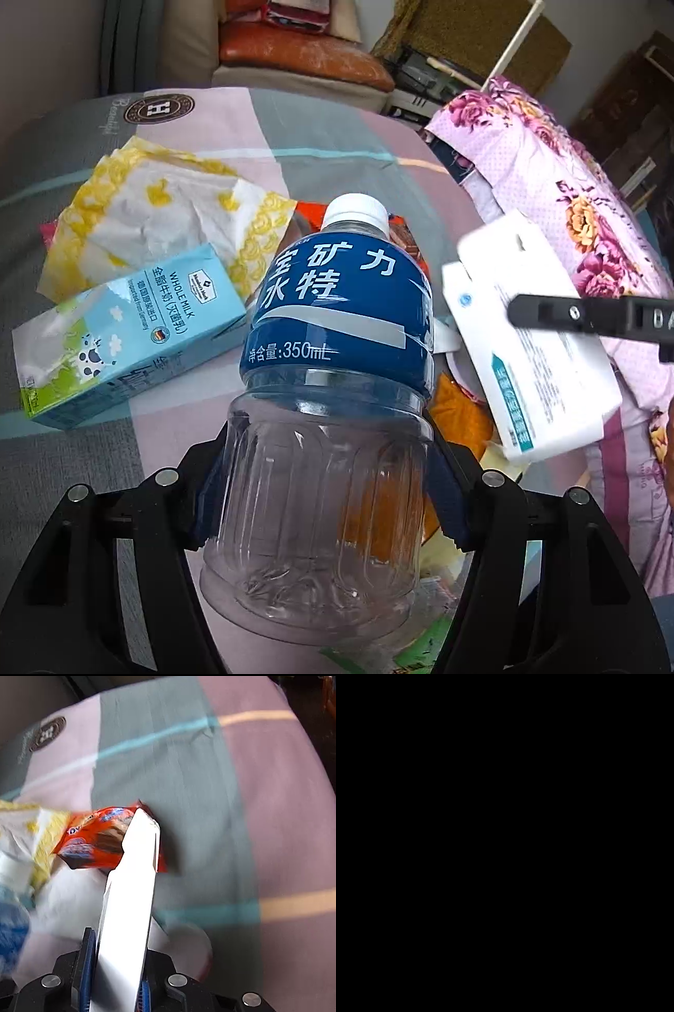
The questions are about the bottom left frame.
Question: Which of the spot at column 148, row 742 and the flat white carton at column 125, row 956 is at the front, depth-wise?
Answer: Going with the flat white carton at column 125, row 956.

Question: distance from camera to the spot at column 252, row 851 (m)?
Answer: Estimated at 0.192m.

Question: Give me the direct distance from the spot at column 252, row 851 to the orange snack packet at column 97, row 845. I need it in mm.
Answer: They're about 127mm apart.

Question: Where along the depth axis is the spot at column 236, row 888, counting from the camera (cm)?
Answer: Looks like 18.5cm.

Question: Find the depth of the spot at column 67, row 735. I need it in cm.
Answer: Roughly 33.3cm.

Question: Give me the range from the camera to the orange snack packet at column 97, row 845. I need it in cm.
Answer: About 19.2cm from the camera.

